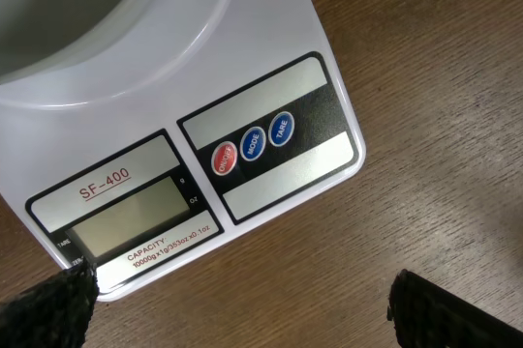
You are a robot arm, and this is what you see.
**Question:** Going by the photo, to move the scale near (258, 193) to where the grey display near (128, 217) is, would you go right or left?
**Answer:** left

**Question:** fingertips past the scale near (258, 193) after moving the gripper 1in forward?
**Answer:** nope

